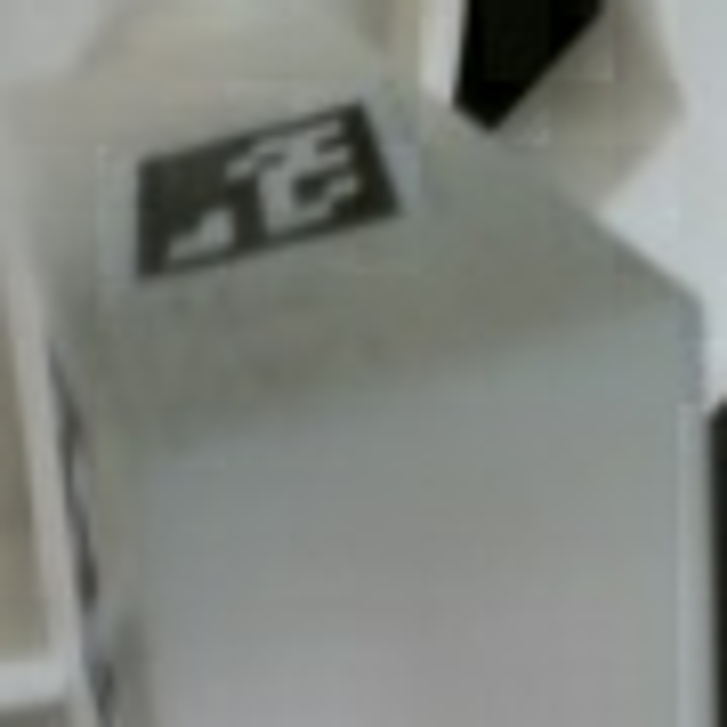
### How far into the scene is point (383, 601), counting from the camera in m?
0.082 meters

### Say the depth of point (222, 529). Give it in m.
0.081 meters

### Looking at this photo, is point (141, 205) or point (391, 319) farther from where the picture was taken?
point (141, 205)

